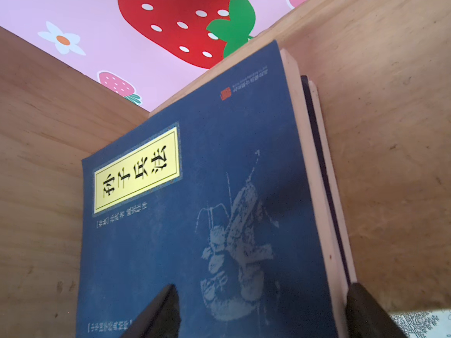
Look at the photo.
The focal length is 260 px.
> Find the distance between the yellow label near 137,171 and the camera. Answer in cm.
17.4
> How much lateral travel brings the tool tip in line with the yellow label near 137,171 (cm)?
left 8.5
